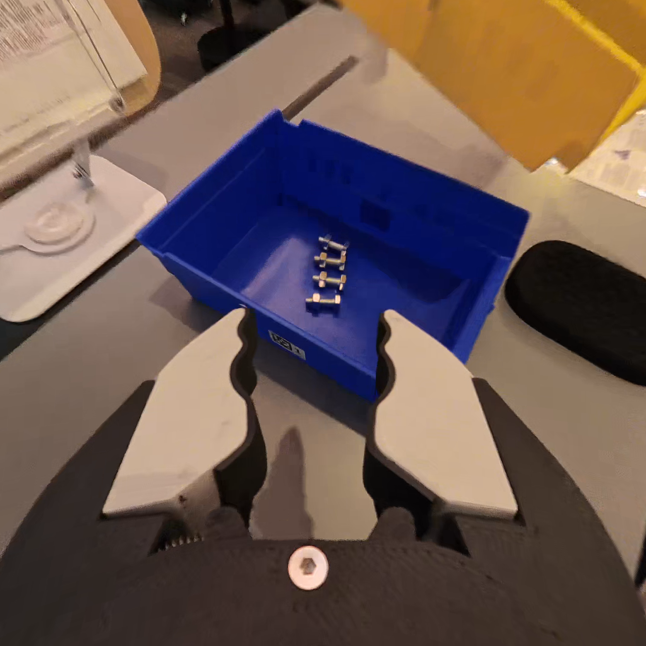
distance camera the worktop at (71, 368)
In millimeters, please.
Looks like 330 mm.
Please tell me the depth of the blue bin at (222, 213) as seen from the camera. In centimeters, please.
Depth: 36.1 cm.
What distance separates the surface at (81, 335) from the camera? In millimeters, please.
Estimated at 347 mm.
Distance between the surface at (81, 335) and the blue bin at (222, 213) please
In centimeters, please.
Estimated: 19.6 cm.
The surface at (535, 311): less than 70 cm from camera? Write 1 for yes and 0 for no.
1
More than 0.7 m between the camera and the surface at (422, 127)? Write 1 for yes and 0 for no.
0
